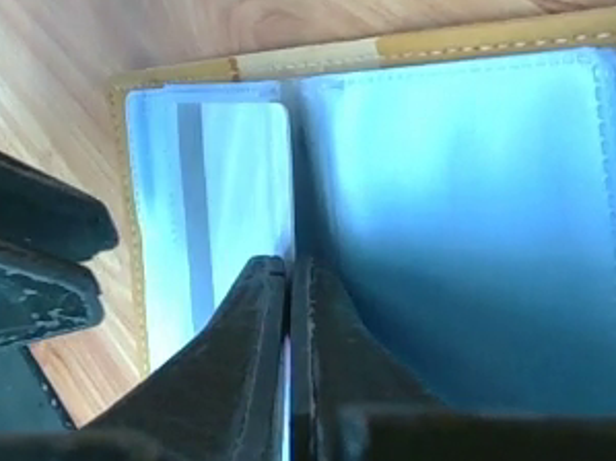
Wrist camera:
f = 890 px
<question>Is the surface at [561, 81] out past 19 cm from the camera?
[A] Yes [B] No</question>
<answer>B</answer>
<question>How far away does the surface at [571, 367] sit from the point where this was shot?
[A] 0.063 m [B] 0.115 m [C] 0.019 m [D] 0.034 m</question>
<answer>B</answer>
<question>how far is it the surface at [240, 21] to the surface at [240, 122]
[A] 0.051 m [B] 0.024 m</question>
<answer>B</answer>
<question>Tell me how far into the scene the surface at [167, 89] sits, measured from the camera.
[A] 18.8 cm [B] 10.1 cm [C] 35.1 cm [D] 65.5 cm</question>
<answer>A</answer>
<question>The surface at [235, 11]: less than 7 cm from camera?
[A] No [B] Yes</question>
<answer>A</answer>
